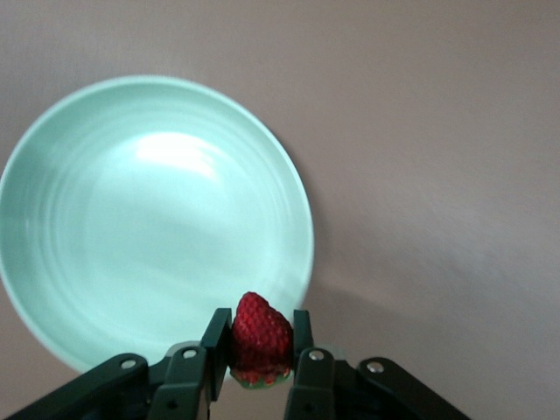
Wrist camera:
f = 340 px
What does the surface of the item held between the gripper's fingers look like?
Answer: It is red and bumpy, with a dimpled, seeded texture.
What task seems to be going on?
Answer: Moving a strawberry to or from a plate.
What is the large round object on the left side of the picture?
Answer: It is a pale mint-green plate.
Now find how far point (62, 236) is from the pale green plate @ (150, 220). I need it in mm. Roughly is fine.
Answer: 59
